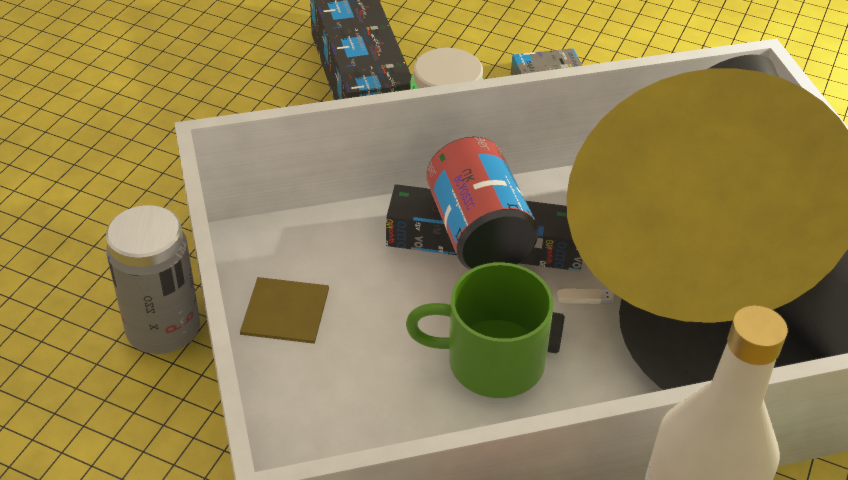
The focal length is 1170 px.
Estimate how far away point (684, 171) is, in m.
1.02
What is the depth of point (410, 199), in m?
1.10
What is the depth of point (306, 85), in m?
1.29
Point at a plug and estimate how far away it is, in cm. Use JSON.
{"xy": [585, 296], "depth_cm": 106.5}
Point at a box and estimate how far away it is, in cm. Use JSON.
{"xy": [357, 48], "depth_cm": 123.2}
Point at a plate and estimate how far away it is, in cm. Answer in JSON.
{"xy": [712, 194], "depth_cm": 100.6}
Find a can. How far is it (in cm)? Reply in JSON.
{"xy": [481, 203], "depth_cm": 99.1}
